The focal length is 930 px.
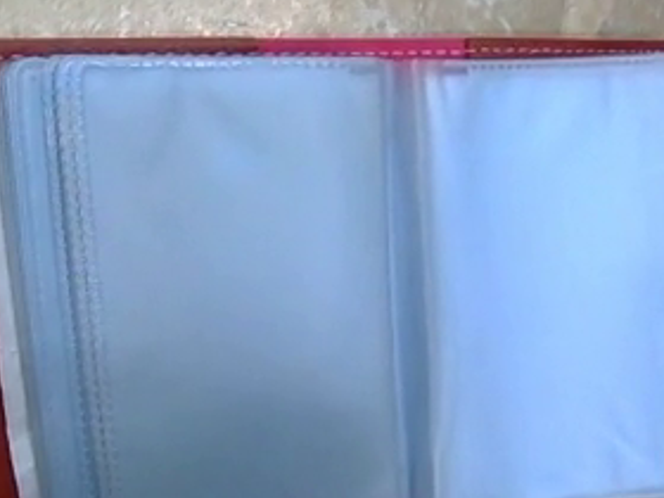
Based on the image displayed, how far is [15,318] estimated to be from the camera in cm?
14.8

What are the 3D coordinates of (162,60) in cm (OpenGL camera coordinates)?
(-2.6, 2.9, -15.1)

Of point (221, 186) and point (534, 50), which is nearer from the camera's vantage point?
point (221, 186)

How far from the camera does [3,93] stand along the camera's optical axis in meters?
0.143

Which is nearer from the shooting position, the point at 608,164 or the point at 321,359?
the point at 321,359

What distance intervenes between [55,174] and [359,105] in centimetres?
5.3

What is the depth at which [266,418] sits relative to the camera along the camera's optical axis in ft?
0.529

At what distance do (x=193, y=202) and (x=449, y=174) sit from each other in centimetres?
5.0

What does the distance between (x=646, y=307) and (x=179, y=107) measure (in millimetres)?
105

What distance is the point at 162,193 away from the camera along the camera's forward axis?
0.151m

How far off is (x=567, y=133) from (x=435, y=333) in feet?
0.155

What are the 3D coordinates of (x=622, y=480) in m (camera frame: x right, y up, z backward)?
(0.063, -0.050, -0.195)

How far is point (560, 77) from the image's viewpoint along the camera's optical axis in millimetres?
182

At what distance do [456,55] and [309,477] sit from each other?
87 mm

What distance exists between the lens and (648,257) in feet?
0.627

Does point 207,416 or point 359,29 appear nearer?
point 207,416

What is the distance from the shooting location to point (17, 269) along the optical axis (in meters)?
0.145

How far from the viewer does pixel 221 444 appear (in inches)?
6.22

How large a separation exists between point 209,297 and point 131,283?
0.013 meters

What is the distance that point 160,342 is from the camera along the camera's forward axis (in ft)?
0.500

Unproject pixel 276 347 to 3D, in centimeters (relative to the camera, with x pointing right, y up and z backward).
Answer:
(-1.0, -1.7, -16.1)
